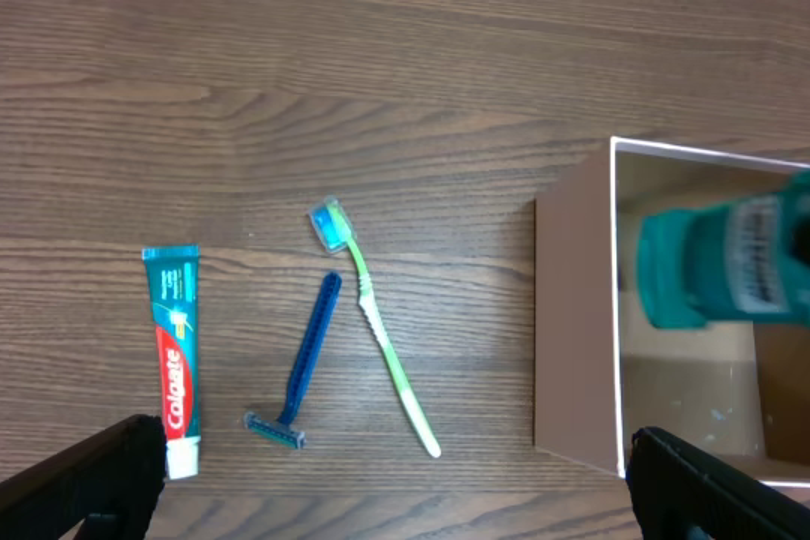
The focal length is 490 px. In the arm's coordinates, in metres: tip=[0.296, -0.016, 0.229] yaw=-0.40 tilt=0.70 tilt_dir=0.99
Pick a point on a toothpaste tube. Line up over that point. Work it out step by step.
Toothpaste tube: at (171, 261)
Going straight down, the gripper lands at: (337, 401)
Gap right in the image ≈ -0.111 m
Gap up in the image ≈ 0.089 m
Image right, in the arm's axes = (cos(yaw), sin(yaw)) = (cos(-0.40), sin(-0.40)) = (0.921, -0.389)
Image up, in the arm's axes = (-sin(yaw), cos(yaw)) = (0.389, 0.921)
Move = gap right * image right + gap up * image up = -0.111 * (0.921, -0.389) + 0.089 * (0.389, 0.921) = (-0.068, 0.125) m
New position = tip + move = (0.296, -0.016) + (-0.068, 0.125) = (0.228, 0.109) m
Distance to move = sqrt((-0.068)^2 + 0.125^2) = 0.142 m
Already lined up (within 0.02 m)? 0.142 >= 0.02, so no
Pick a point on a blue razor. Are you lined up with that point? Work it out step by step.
Blue razor: at (278, 432)
Going straight down, the gripper lands at: (337, 401)
Gap right in the image ≈ -0.037 m
Gap up in the image ≈ -0.019 m
Image right, in the arm's axes = (cos(yaw), sin(yaw)) = (cos(-0.40), sin(-0.40)) = (0.921, -0.389)
Image up, in the arm's axes = (-sin(yaw), cos(yaw)) = (0.389, 0.921)
Move = gap right * image right + gap up * image up = -0.037 * (0.921, -0.389) + (-0.019) * (0.389, 0.921) = (-0.041, -0.003) m
New position = tip + move = (0.296, -0.016) + (-0.041, -0.003) = (0.255, -0.019) m
Distance to move = sqrt((-0.041)^2 + (-0.003)^2) = 0.041 m
Lined up (within 0.02 m)? 0.041 >= 0.02, so no
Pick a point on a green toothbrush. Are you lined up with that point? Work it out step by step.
Green toothbrush: at (327, 216)
Going straight down, the gripper lands at: (337, 401)
Gap right in the image ≈ -0.011 m
Gap up in the image ≈ 0.123 m
Image right, in the arm's axes = (cos(yaw), sin(yaw)) = (cos(-0.40), sin(-0.40)) = (0.921, -0.389)
Image up, in the arm's axes = (-sin(yaw), cos(yaw)) = (0.389, 0.921)
Move = gap right * image right + gap up * image up = -0.011 * (0.921, -0.389) + 0.123 * (0.389, 0.921) = (0.038, 0.118) m
New position = tip + move = (0.296, -0.016) + (0.038, 0.118) = (0.334, 0.102) m
Distance to move = sqrt(0.038^2 + 0.118^2) = 0.124 m
Lined up (within 0.02 m)? 0.124 >= 0.02, so no
